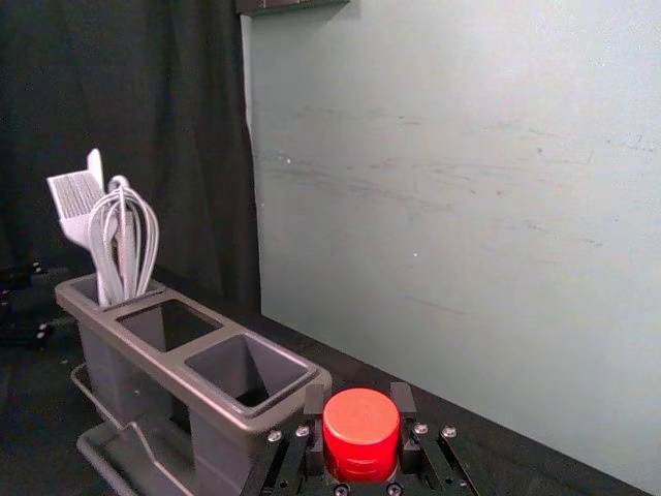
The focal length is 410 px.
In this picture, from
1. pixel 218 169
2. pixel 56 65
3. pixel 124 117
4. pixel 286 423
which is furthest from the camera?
pixel 218 169

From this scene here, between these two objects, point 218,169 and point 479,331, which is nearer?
point 479,331

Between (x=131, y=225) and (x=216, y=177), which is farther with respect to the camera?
(x=216, y=177)

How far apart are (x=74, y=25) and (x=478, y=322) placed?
2.886 ft

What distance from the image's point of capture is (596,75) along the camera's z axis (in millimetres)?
525

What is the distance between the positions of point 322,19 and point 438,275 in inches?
20.33

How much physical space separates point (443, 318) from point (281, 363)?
1.886 feet

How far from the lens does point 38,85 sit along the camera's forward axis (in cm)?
69.9

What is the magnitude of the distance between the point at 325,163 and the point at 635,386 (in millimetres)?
638

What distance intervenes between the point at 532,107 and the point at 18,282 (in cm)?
67.7

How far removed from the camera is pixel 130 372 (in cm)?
30.6

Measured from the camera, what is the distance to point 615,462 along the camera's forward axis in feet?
2.088

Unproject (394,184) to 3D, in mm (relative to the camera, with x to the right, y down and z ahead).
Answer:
(118, -119, 747)

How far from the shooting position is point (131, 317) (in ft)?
0.915

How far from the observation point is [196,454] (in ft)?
0.797

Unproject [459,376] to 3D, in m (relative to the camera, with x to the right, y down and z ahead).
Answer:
(0.245, 0.242, 0.768)

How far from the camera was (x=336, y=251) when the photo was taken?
87.2cm

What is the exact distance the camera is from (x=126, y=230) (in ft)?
1.012

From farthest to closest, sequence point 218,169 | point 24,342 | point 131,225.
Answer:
point 218,169
point 24,342
point 131,225

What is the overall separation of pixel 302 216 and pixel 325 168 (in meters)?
0.129

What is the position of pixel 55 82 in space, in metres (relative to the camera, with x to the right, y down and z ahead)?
(-0.486, -0.296, 0.713)

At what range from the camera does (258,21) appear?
83.4 centimetres

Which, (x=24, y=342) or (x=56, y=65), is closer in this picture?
(x=24, y=342)
